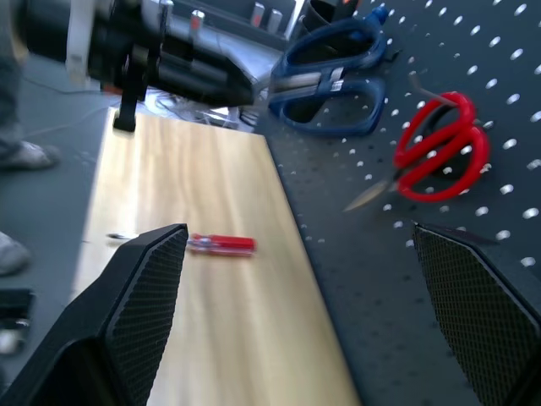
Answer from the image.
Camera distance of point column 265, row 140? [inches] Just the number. 26.8
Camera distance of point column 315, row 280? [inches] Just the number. 18.1
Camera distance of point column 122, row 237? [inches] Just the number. 15.7
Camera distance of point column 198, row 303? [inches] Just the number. 14.8
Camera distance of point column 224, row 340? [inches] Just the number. 14.0
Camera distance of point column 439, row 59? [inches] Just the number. 11.9
